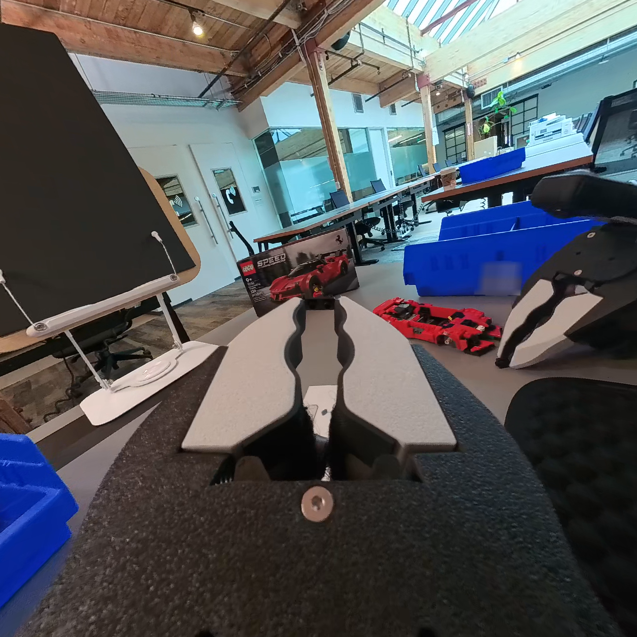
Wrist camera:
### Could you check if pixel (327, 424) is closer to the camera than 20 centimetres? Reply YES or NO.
NO

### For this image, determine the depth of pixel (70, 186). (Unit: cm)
about 42.9 centimetres

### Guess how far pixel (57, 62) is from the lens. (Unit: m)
about 0.453 metres

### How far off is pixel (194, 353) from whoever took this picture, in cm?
about 55.3 centimetres

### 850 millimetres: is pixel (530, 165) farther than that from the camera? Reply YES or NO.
YES

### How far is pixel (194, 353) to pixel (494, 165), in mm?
about 1874 millimetres

